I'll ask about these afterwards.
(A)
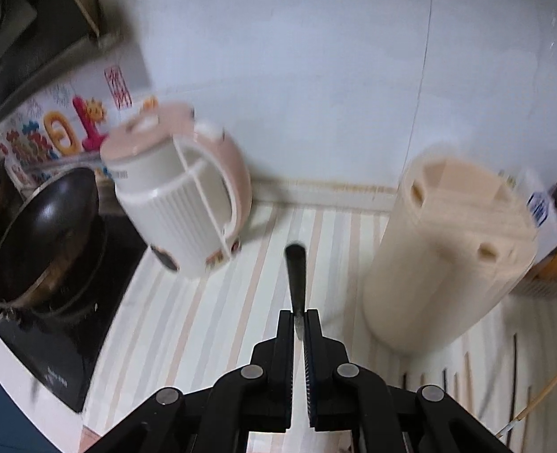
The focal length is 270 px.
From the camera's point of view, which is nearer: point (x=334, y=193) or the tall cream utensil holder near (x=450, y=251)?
tall cream utensil holder near (x=450, y=251)
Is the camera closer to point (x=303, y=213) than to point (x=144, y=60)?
No
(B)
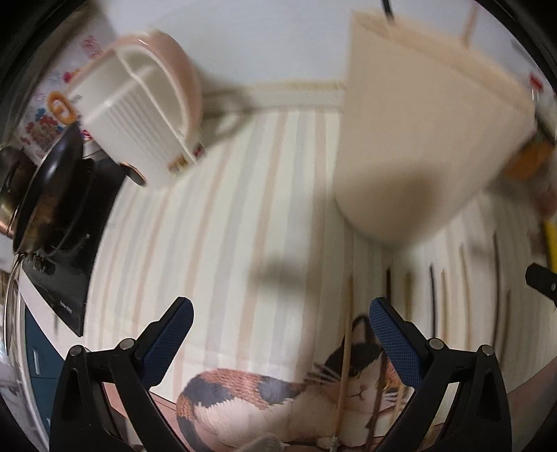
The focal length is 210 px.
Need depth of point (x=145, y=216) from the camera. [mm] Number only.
294
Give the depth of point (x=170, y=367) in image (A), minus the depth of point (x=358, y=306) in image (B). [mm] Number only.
119
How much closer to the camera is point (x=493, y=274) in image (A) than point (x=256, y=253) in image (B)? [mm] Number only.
92
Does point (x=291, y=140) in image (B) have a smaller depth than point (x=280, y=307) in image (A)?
Yes
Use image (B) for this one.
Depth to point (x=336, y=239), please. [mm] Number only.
243
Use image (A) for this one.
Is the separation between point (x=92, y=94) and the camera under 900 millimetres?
Yes
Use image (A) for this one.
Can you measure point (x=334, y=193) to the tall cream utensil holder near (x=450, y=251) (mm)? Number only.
297
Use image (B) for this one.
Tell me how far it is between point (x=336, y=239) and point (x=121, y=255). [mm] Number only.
325
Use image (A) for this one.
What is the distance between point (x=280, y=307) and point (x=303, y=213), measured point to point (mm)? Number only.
182
